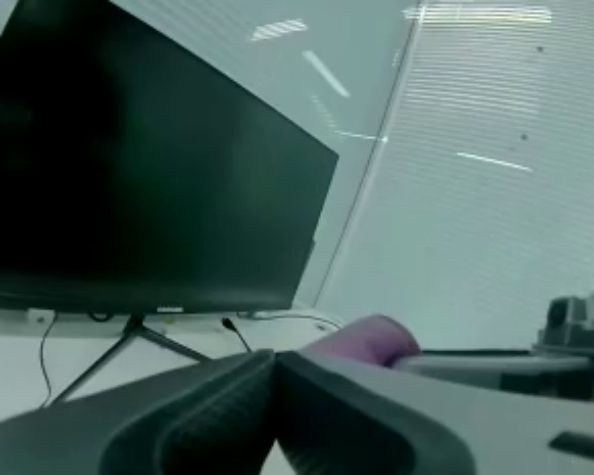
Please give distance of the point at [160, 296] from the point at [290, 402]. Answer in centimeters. 39
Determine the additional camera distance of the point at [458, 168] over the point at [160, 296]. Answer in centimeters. 56
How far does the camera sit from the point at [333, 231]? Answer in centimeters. 111
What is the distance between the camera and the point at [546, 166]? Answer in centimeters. 82
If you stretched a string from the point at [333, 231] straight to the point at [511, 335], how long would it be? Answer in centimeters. 68
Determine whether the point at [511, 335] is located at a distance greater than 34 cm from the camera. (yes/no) yes
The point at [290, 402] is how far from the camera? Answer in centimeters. 10
